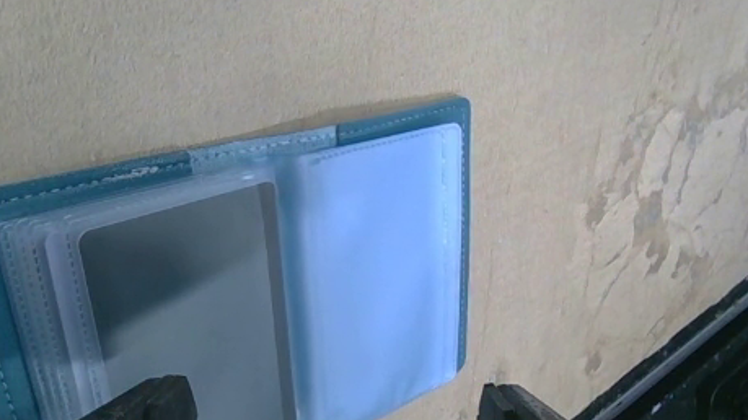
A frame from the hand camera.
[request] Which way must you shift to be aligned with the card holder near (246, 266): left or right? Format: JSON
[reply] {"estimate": "left"}
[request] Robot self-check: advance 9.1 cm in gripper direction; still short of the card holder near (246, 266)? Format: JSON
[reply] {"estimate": false}
